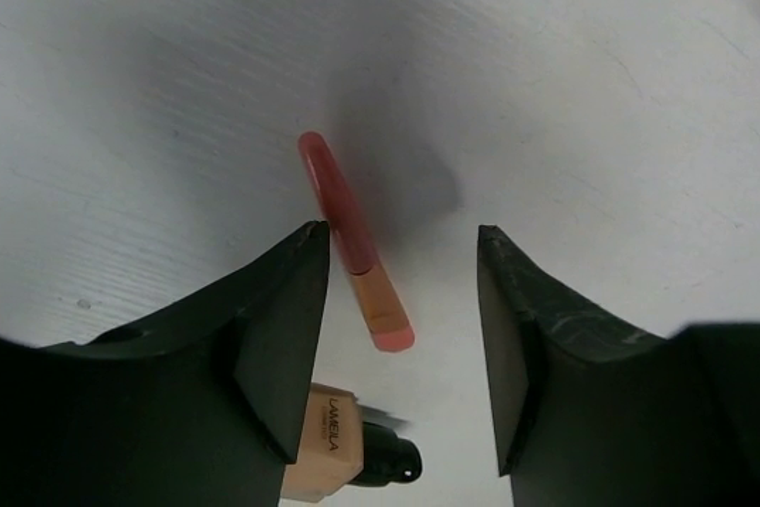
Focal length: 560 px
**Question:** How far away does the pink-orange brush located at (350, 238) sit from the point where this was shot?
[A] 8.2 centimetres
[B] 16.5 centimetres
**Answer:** B

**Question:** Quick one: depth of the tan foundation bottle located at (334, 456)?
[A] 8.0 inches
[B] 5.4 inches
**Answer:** A

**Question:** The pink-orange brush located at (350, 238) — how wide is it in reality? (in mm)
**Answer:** 11 millimetres.

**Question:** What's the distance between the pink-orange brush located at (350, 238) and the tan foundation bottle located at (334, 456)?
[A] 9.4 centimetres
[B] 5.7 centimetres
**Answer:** A

